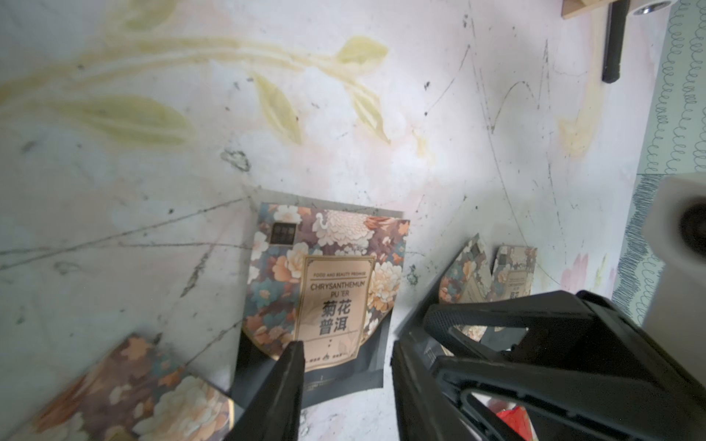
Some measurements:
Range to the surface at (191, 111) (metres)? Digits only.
0.079
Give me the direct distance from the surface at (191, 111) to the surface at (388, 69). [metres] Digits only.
0.086
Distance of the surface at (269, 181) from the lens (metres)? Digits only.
0.095
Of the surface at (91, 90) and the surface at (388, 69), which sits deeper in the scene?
surface at (388, 69)
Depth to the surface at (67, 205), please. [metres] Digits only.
0.066
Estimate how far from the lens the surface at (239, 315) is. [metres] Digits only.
0.095
